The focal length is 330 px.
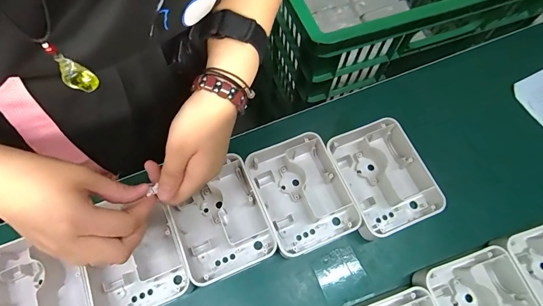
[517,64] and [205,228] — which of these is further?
[517,64]

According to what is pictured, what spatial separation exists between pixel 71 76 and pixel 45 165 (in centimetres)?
6.9

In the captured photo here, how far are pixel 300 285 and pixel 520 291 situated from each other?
0.729 ft

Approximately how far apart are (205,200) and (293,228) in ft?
0.368

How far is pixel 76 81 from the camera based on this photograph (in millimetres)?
225

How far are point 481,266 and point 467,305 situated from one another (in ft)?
0.151

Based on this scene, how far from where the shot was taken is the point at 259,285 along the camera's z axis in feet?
1.231

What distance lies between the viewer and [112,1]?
0.631 feet

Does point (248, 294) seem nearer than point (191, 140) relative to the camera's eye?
No

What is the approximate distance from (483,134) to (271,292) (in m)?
0.408

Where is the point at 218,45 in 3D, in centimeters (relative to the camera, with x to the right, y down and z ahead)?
(-4.7, -9.6, 29.5)

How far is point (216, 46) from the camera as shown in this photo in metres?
0.296

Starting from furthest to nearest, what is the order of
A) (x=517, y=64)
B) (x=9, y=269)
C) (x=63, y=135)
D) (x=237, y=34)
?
(x=517, y=64) → (x=9, y=269) → (x=63, y=135) → (x=237, y=34)

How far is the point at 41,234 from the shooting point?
0.228 m

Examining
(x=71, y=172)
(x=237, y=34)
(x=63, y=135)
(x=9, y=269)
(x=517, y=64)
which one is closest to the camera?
(x=71, y=172)

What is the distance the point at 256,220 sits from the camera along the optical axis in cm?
39.7

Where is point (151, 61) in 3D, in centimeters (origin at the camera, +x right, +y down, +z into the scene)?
(-11.8, -9.0, 32.4)

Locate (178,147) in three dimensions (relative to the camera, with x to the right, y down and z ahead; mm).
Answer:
(-77, -5, 272)

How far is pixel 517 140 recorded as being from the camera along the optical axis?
18.71 inches

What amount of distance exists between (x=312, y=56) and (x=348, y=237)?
0.249m

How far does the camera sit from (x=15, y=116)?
28.9 cm

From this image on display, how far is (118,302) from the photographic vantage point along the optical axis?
0.359 meters

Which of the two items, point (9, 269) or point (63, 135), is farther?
point (9, 269)
